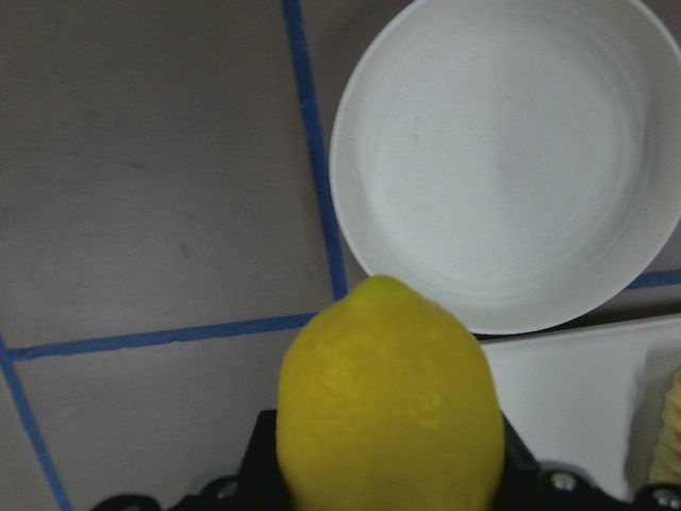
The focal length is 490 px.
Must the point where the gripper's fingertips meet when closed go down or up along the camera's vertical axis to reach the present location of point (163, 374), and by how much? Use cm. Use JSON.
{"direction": "down", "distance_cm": 2.4}

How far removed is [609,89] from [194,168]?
0.240 metres

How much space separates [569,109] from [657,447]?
0.787 ft

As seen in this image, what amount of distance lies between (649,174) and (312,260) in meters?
0.203

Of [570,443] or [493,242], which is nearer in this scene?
[493,242]

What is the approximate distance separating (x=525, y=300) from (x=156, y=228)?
9.18 inches

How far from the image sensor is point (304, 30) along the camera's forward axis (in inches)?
10.61

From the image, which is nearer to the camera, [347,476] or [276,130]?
[347,476]

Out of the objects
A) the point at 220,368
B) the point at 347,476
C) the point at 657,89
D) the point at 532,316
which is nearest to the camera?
the point at 347,476

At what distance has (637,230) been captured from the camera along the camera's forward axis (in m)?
0.287

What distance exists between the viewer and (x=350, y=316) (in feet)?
0.407

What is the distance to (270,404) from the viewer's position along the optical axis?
1.144 ft

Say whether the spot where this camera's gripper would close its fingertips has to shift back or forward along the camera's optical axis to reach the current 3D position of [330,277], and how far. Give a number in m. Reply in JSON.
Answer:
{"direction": "forward", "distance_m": 0.157}

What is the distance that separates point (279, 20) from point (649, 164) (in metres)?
0.222

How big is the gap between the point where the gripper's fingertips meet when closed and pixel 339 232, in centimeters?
16.5

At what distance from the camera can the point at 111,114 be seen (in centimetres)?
28.5

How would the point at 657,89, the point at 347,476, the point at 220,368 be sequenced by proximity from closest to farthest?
the point at 347,476, the point at 657,89, the point at 220,368

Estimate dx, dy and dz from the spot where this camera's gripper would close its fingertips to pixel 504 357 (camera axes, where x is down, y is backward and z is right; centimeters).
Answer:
(1.1, -17.2, 9.7)

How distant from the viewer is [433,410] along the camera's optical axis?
109mm

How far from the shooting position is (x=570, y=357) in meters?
0.331

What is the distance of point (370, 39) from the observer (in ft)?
0.889

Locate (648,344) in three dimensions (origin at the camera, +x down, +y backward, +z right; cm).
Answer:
(5.8, -32.4, 20.1)

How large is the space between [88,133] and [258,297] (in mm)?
140

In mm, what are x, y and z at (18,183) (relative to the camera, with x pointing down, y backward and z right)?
(-44, -299, -197)

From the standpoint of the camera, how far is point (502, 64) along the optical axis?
270mm

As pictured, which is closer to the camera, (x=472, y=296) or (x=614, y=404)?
(x=472, y=296)

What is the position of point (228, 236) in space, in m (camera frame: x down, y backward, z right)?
(-0.012, -0.309, -0.071)
